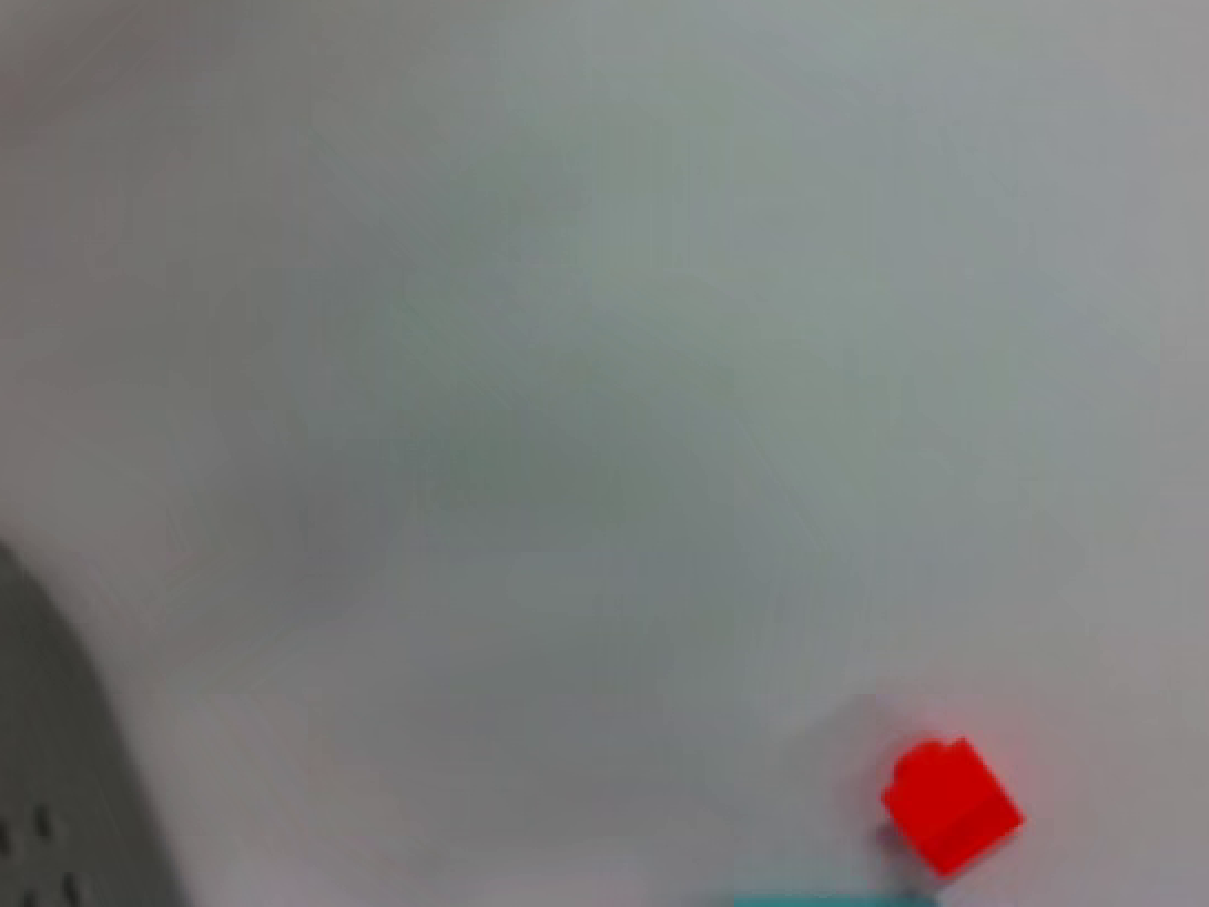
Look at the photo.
The camera's distance to the red block comes out to 19.6 centimetres.
Edge to edge, the red block spans 1.5 centimetres.
